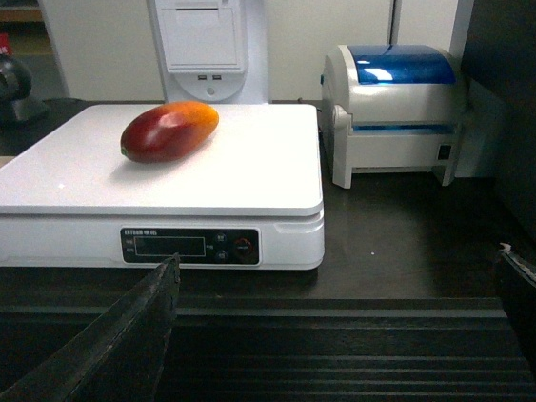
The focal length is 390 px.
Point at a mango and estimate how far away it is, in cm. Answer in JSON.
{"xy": [171, 130], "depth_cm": 39.6}
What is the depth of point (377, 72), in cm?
48.5
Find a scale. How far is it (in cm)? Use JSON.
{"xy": [206, 221], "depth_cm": 35.9}
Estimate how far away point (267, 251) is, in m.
0.372
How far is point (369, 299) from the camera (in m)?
0.375
